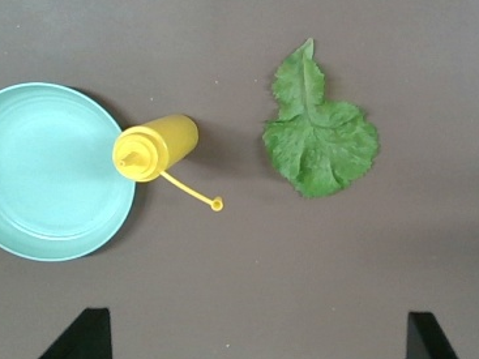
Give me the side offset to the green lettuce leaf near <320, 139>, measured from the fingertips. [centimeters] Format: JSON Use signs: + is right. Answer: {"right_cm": 4.0}
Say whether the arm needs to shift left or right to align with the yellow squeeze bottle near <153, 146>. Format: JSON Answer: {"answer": "left"}
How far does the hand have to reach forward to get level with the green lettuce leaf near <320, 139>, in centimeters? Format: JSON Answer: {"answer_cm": 39.5}
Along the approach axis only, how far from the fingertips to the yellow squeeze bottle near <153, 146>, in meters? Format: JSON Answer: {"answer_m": 0.256}
